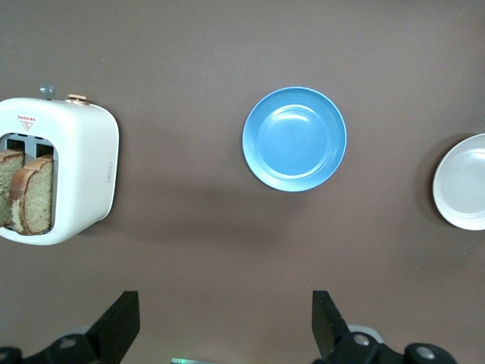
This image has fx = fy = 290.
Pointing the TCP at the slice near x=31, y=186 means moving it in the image up.
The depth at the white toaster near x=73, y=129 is 0.43 m.
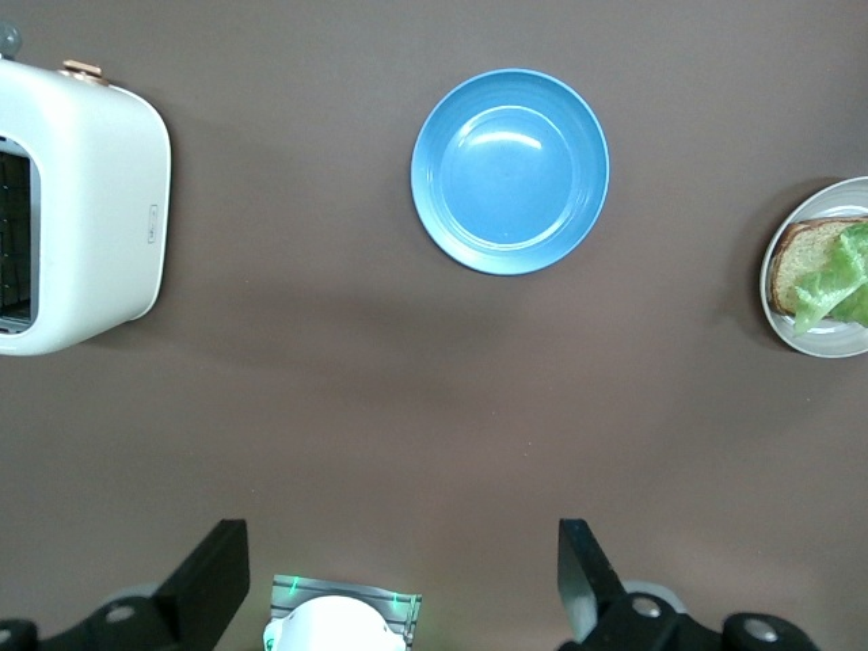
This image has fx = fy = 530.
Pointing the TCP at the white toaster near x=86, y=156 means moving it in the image up.
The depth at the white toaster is 0.40 m.
